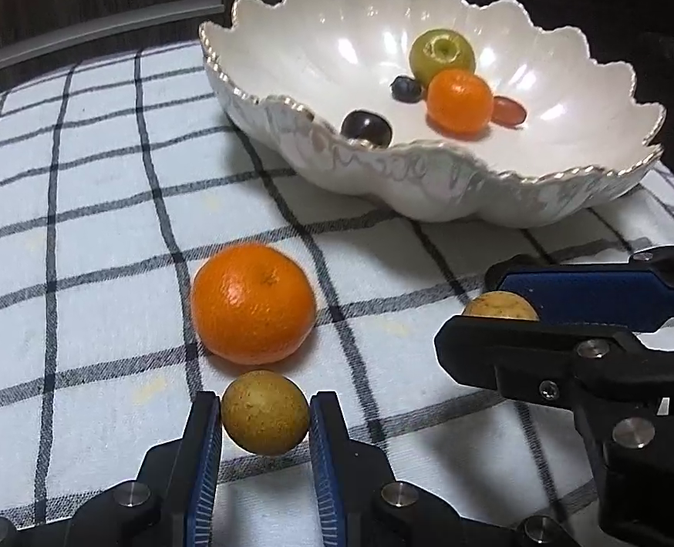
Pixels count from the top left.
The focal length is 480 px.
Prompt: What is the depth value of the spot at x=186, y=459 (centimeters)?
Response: 8.7cm

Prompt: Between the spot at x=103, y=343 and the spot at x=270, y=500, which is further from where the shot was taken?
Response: the spot at x=103, y=343

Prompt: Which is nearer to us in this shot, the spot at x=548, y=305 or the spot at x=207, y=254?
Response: the spot at x=548, y=305

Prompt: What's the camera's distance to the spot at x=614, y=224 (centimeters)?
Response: 25.1cm

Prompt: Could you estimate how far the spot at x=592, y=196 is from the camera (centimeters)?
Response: 18.7cm

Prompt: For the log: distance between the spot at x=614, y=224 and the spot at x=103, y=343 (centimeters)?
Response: 28.2cm

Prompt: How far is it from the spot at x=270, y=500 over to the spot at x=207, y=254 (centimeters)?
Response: 11.8cm

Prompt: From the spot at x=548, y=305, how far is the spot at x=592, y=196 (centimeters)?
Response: 8.7cm

